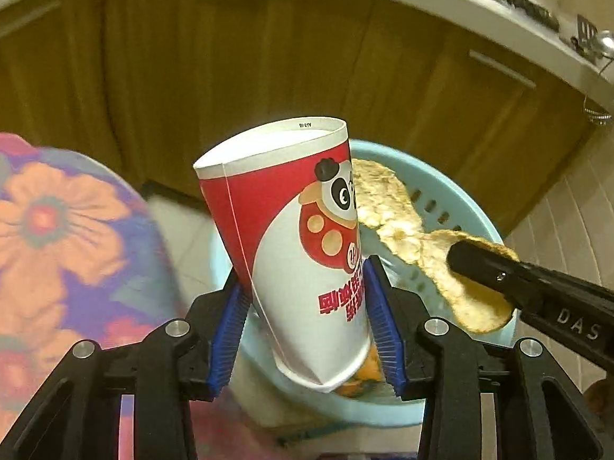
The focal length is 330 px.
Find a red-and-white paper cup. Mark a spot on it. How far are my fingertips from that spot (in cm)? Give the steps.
Where the fingertips would meet: pixel (308, 271), depth ≈ 13.1 cm
Red-and-white paper cup: pixel (294, 238), depth ≈ 9.0 cm
Ahead = object depth - fingertip depth = 9.0 - 13.1 = -4.1 cm
Right of the fingertips ≈ -0.4 cm
Down from the fingertips ≈ -2.0 cm
Distance = sqrt(ahead^2 + right^2 + down^2) = sqrt((-4.1)^2 + (-0.4)^2 + (-2.0)^2) = 4.6 cm
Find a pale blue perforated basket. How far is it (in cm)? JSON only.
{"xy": [457, 206], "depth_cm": 32.4}
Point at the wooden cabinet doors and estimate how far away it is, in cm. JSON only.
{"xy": [257, 58], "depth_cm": 59.0}
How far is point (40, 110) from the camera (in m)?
0.45
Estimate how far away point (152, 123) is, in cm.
78.3
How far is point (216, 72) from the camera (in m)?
0.63
